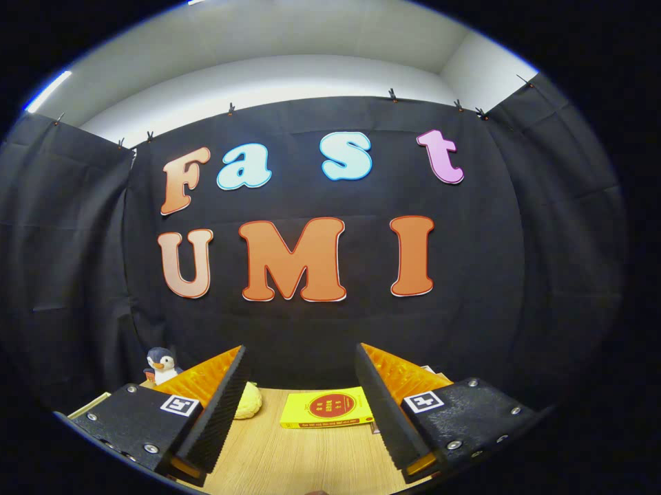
Q1. Estimate depth: the small plush penguin toy seen at x=162, y=365.
a) 32 cm
b) 45 cm
c) 64 cm
d) 89 cm
A1. b

Q2. Estimate how far from the lens the round red label seen at x=328, y=408 is.
a) 23 cm
b) 12 cm
c) 6 cm
d) 45 cm
A2. d

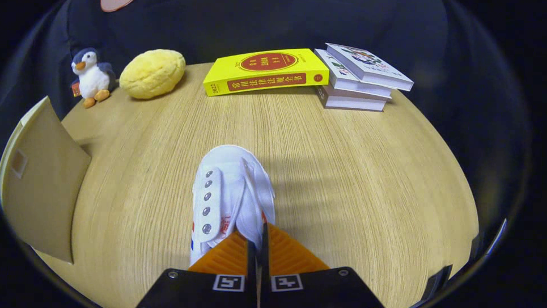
Q3. Estimate depth: the wooden table seen at x=353, y=166.
a) 26 cm
b) 15 cm
A3. a

Q4. Estimate how far from the lens the yellow bun-shaped cushion seen at x=152, y=73 is.
a) 30 cm
b) 16 cm
c) 4 cm
d) 8 cm
A4. a

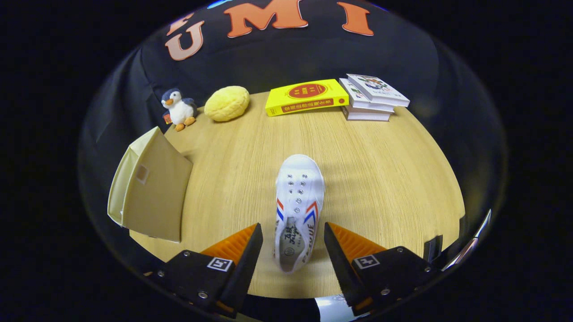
Q5. Estimate depth: the surface at x=392, y=101.
a) 67 cm
b) 269 cm
c) 33 cm
d) 134 cm
A5. c

Q6. Estimate how far from the lens the surface at x=271, y=176 is.
a) 10 cm
b) 57 cm
c) 32 cm
d) 17 cm
A6. c

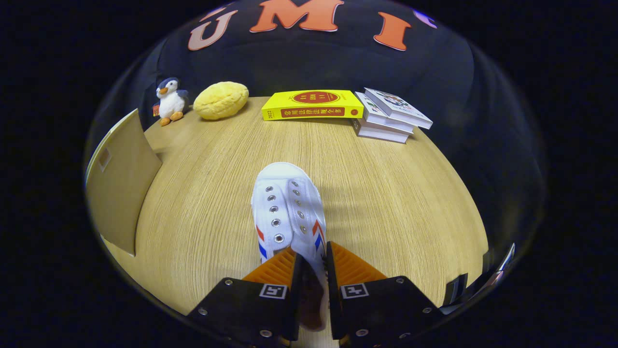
Q7. Estimate depth: the white shoe seen at x=288, y=207.
a) 14 cm
b) 25 cm
A7. a

Q8. Estimate how far from the lens the tabletop seen at x=396, y=203 is.
a) 62 cm
b) 39 cm
c) 15 cm
d) 25 cm
A8. d

